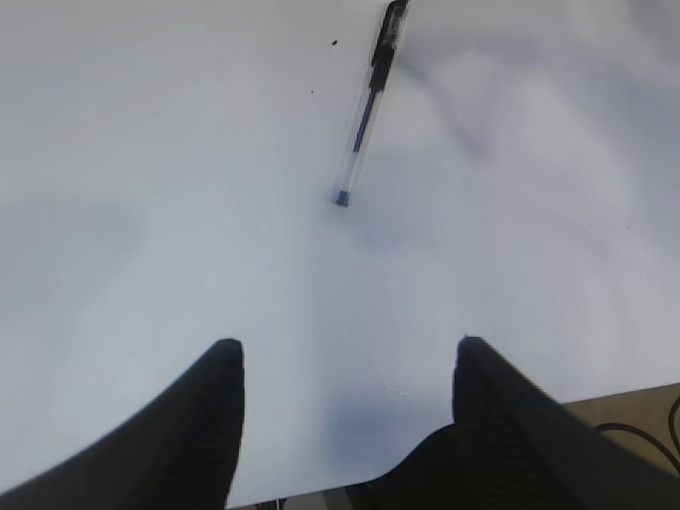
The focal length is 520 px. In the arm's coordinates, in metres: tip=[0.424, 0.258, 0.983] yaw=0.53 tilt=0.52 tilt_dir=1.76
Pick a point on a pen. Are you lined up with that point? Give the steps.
Pen: at (386, 47)
Going straight down, the gripper lands at: (281, 327)
Offset right in the picture ~ 0.065 m
Offset up in the picture ~ 0.186 m
Picture right, in the arm's axes = (cos(yaw), sin(yaw)) = (cos(0.53), sin(0.53)) = (0.863, 0.506)
Picture up, in the arm's axes = (-sin(yaw), cos(yaw)) = (-0.506, 0.863)
Move = offset right * picture right + offset up * picture up = 0.065 * (0.863, 0.506) + 0.186 * (-0.506, 0.863) = (-0.038, 0.193) m
Goal = tip + move = (0.424, 0.258) + (-0.038, 0.193) = (0.386, 0.451) m
Length of the move = sqrt((-0.038)**2 + 0.193**2) = 0.197 m
Lined up (within 0.02 m)? 0.197 >= 0.02, so no
